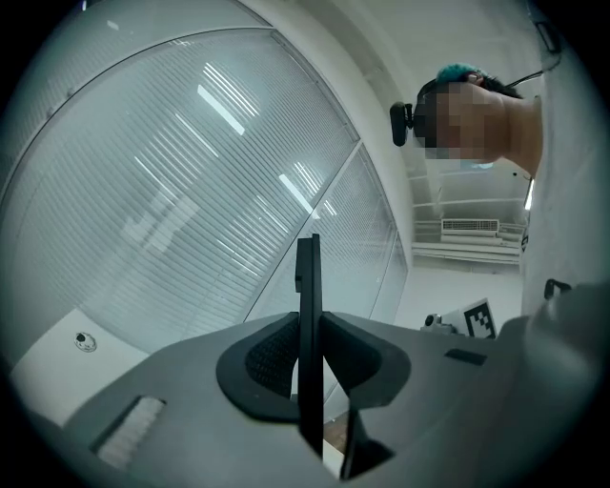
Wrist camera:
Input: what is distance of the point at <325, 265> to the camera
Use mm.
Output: Its depth is about 768 mm.
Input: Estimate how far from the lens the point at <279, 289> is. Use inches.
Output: 23.5 in or so.
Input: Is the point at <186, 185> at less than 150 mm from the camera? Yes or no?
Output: no
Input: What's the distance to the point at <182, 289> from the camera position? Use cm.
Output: 35.7 cm, roughly.
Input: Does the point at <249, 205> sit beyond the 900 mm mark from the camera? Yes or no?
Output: no
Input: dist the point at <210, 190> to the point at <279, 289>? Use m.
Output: Estimated: 0.463 m.
